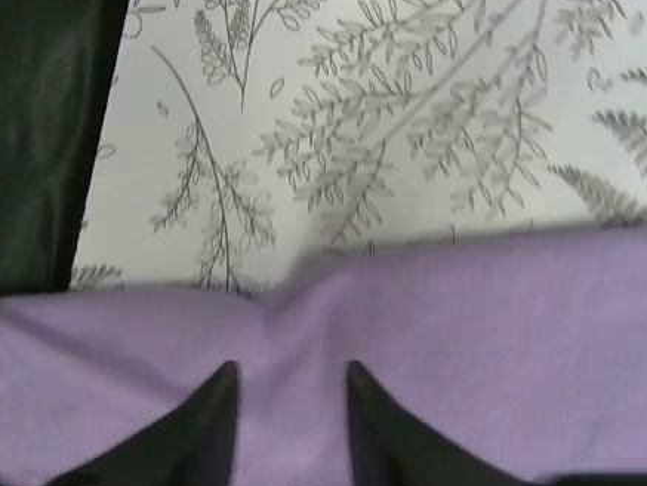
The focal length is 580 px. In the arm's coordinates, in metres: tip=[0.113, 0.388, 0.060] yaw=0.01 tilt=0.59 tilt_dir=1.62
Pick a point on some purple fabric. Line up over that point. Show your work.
Purple fabric: at (597, 350)
Where the gripper would land: (295, 324)
Error right in the picture ≈ 0.097 m
Error up in the picture ≈ -0.008 m
Picture right, in the arm's axes = (cos(yaw), sin(yaw)) = (cos(0.01), sin(0.01)) = (1.000, 0.010)
Picture up, in the arm's axes = (-sin(yaw), cos(yaw)) = (-0.010, 1.000)
Move = error right × picture right + error up × picture up = 0.097 × (1.000, 0.010) + (-0.008) × (-0.010, 1.000) = (0.097, -0.007) m
New position = tip + move = (0.113, 0.388) + (0.097, -0.007) = (0.210, 0.381) m
Length of the move = √(0.097² + (-0.007)²) = 0.097 m
Lined up already (within 0.02 m)? 0.097 ≥ 0.02, so no
